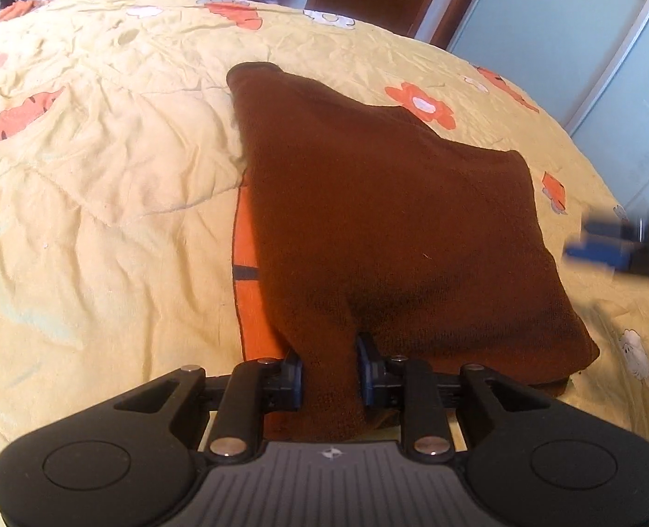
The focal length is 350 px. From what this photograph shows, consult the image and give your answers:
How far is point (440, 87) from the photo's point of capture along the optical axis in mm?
457

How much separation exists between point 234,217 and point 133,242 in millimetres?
61

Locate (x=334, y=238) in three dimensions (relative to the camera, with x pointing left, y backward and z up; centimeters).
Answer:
(-0.5, -16.7, 1.2)

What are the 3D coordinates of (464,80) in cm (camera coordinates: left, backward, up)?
(-26.0, -54.9, 34.3)

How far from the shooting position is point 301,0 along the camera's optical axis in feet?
6.209

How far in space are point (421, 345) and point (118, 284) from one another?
149 mm

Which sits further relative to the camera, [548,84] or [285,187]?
[548,84]

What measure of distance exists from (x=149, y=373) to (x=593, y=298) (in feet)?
1.221

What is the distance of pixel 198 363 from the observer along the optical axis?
14.4 centimetres

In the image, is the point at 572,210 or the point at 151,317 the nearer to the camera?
the point at 151,317

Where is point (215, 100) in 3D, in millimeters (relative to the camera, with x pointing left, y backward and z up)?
(93, -262, 137)

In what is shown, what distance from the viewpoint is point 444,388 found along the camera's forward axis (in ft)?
0.295

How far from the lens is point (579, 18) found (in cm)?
66.7

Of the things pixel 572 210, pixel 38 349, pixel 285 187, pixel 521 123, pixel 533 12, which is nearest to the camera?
pixel 38 349

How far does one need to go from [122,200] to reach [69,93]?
155 mm

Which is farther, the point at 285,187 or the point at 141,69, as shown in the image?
the point at 141,69

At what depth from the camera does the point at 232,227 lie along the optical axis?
193 mm

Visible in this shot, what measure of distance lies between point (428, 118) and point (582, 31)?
3.082 feet

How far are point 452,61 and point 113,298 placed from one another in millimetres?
755

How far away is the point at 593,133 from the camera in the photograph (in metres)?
0.733

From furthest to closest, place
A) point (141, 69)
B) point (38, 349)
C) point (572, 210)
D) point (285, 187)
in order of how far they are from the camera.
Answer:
1. point (572, 210)
2. point (141, 69)
3. point (285, 187)
4. point (38, 349)

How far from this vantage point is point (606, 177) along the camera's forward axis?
2.349 feet

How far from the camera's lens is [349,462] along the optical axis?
0.184ft
